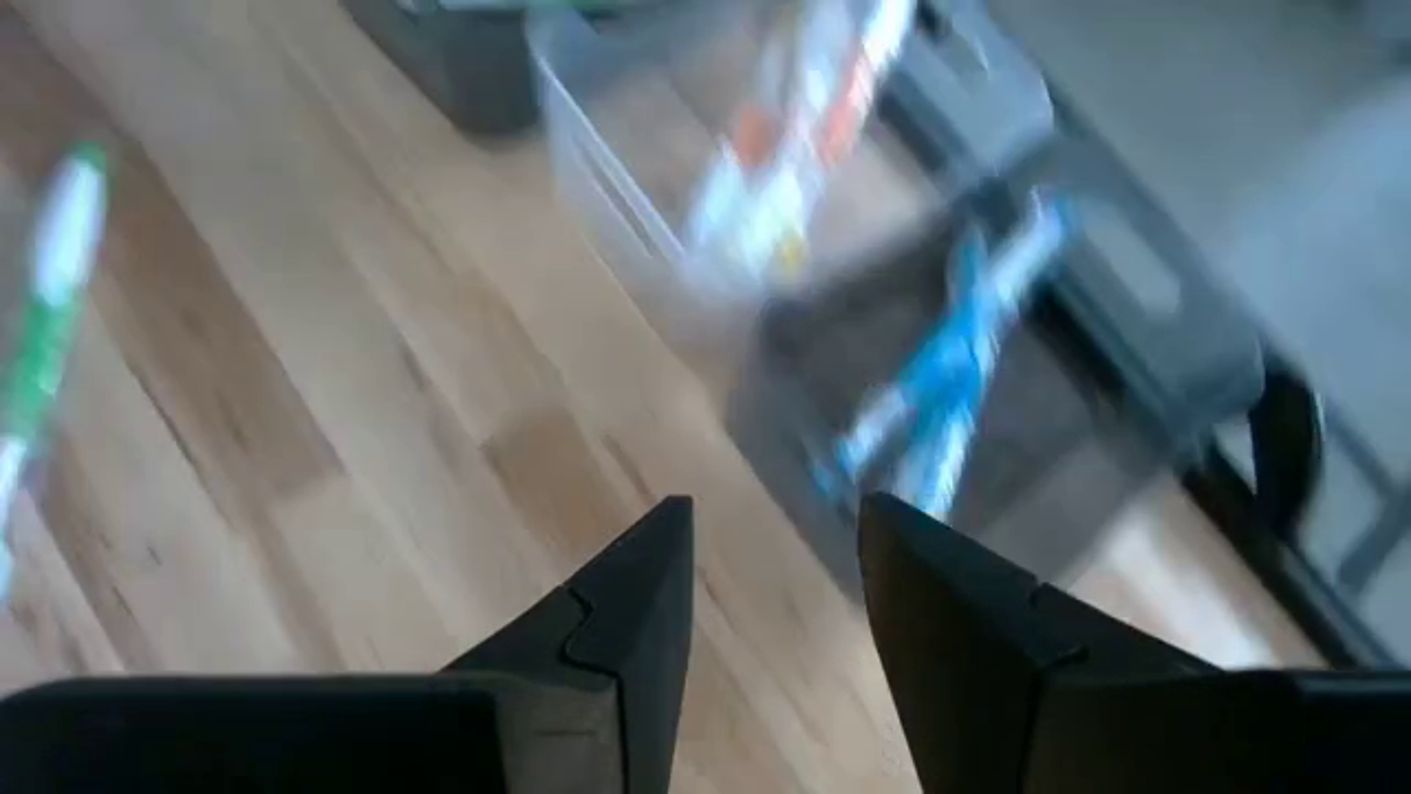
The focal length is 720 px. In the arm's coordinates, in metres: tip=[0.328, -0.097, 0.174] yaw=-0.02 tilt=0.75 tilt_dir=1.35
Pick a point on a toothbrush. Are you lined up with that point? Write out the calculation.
Toothbrush: at (67, 241)
Spot straight below the gripper: (659, 612)
Gap right in the image: about -0.230 m
Gap up in the image: about 0.127 m
Image right, in the arm's axes = (cos(yaw), sin(yaw)) = (cos(-0.02), sin(-0.02)) = (1.000, -0.020)
Image up, in the arm's axes = (-sin(yaw), cos(yaw)) = (0.020, 1.000)
Move = gap right * image right + gap up * image up = -0.230 * (1.000, -0.020) + 0.127 * (0.020, 1.000) = (-0.227, 0.132) m
New position = tip + move = (0.328, -0.097) + (-0.227, 0.132) = (0.101, 0.035) m
Length of the move = sqrt((-0.227)^2 + 0.132^2) = 0.263 m
Lined up (within 0.02 m)? 0.263 >= 0.02, so no
